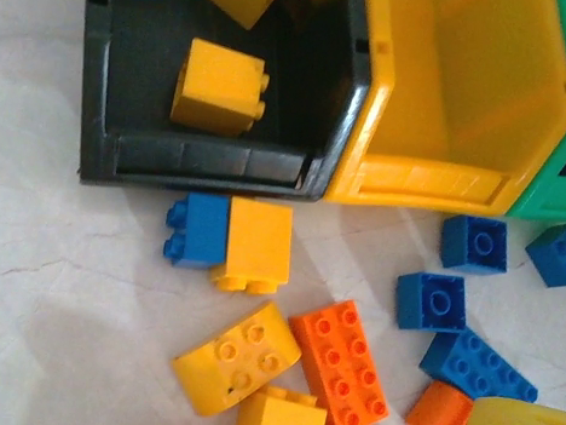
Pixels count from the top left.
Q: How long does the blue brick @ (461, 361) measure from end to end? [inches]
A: I'd guess 2.6 inches.
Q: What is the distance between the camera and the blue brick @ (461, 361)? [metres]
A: 0.264 metres from the camera.
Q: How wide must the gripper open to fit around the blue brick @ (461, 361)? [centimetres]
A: About 3.0 centimetres, judging by the image.
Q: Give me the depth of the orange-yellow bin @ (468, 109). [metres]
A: The depth is 0.296 metres.
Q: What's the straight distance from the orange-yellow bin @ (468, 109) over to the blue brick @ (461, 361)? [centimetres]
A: Just about 15.5 centimetres.
